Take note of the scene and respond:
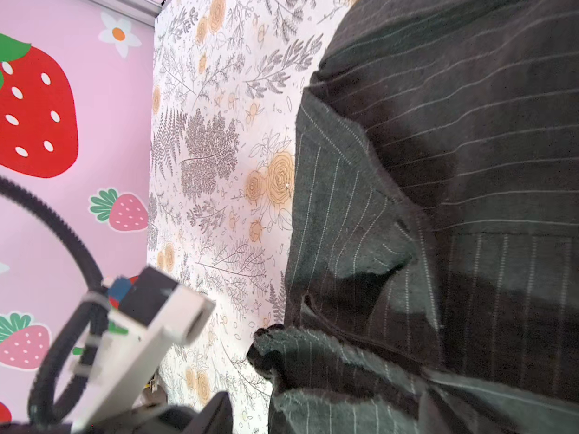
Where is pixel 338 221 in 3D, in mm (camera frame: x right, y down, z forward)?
(29, 3, 176)

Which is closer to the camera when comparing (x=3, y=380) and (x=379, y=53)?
(x=379, y=53)

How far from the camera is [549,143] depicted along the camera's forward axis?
0.10 meters

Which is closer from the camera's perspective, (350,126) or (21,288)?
(350,126)

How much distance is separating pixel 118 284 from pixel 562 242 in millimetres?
201

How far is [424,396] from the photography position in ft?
0.28

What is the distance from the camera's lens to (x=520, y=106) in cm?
11.1

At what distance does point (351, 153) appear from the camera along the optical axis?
0.16 m

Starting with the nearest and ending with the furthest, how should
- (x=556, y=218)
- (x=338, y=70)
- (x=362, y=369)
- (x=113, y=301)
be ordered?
(x=556, y=218)
(x=362, y=369)
(x=113, y=301)
(x=338, y=70)

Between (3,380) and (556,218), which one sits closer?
(556,218)

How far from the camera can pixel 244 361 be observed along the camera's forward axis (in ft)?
1.01

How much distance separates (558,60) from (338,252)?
0.12 meters

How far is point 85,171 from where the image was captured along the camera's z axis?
56.8cm

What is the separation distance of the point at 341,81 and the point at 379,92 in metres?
0.03

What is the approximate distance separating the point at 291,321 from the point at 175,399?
341 millimetres

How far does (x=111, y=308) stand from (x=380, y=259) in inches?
5.41

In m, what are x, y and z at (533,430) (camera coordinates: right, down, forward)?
(0.077, 0.063, 0.087)

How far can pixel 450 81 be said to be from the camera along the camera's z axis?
138 mm

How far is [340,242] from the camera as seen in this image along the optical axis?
0.17 metres

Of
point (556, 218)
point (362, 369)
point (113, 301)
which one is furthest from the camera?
point (113, 301)

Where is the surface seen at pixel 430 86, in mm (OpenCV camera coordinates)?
(68, -59, 146)

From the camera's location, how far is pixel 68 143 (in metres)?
0.55

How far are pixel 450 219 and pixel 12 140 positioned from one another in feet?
2.02
